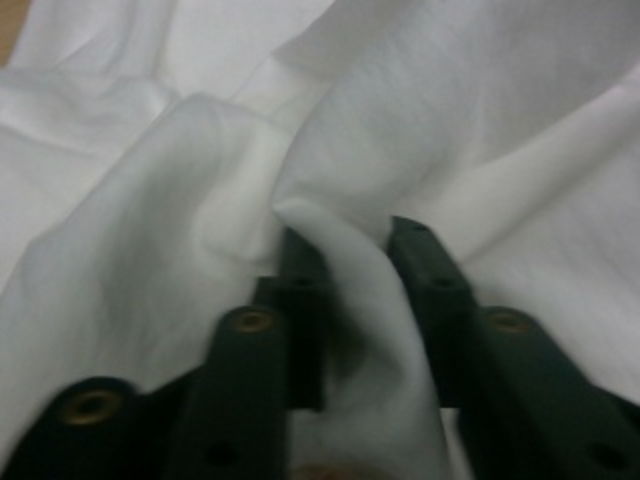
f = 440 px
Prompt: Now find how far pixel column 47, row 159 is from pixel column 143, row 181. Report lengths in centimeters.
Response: about 6.8 cm

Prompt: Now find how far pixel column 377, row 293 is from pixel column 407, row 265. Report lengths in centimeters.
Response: about 0.9 cm

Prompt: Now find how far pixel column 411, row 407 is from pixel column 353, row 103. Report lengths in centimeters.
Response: about 7.8 cm

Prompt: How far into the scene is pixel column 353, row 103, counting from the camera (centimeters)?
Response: about 11.7 cm

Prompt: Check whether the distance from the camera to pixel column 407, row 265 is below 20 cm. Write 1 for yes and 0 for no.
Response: 1

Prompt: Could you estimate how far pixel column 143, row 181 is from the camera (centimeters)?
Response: about 14.4 cm

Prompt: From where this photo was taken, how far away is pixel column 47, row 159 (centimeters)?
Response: about 18.0 cm

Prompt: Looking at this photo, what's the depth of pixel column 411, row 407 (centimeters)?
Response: about 7.7 cm

